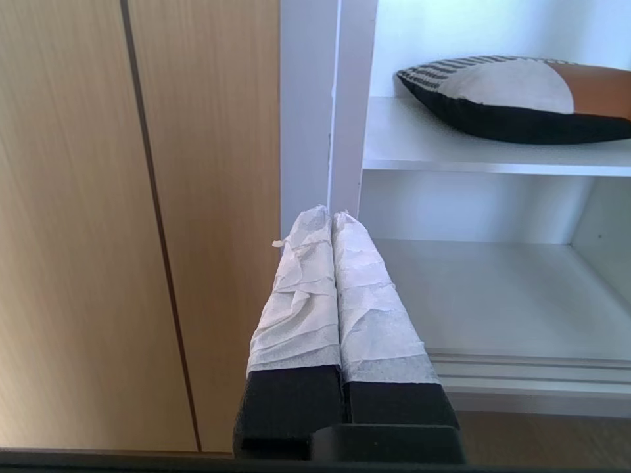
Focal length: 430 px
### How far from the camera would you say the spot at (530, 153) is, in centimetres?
81.9 centimetres.

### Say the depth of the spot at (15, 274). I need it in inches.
27.3 inches.

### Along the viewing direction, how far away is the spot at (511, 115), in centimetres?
78.7 centimetres.

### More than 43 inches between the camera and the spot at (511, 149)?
Nope.

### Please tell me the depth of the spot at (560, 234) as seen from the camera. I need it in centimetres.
135.0 centimetres.

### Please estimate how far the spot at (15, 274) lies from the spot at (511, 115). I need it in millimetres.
914 millimetres.

